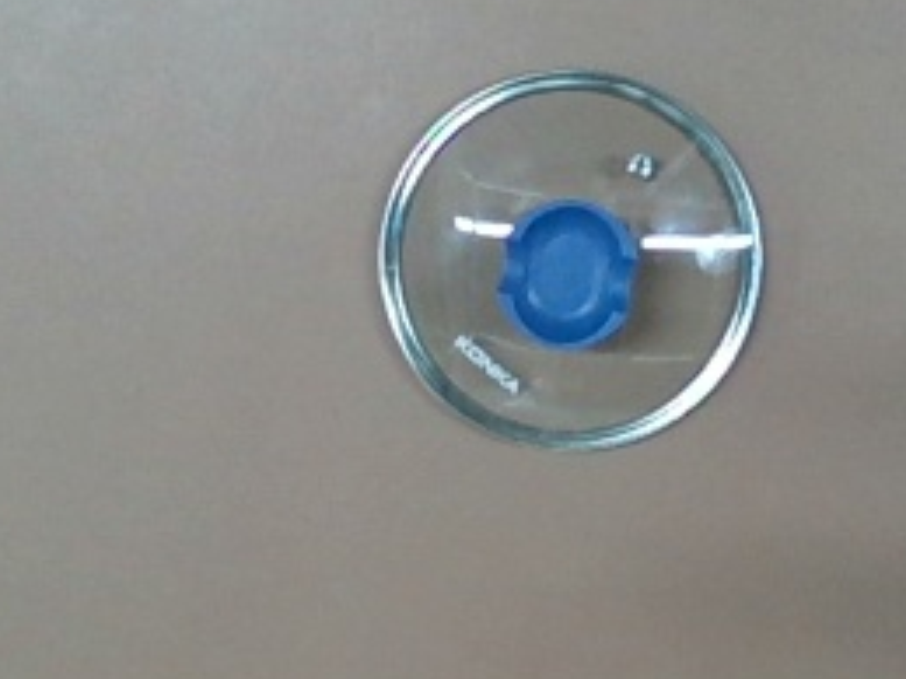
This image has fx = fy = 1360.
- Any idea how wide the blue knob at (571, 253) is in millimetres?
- 53 mm
